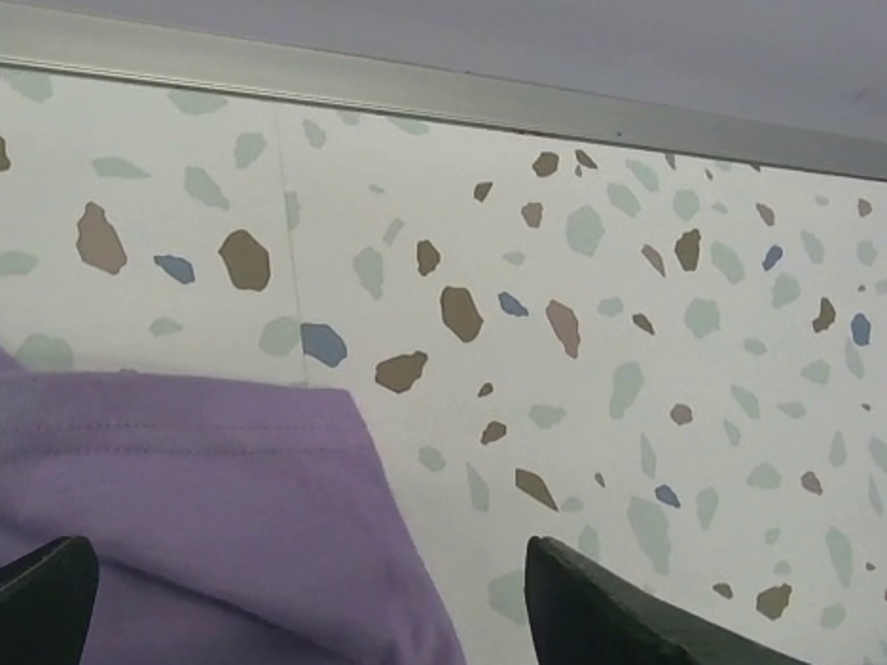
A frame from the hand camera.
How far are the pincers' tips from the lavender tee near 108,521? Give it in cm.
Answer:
6.2cm
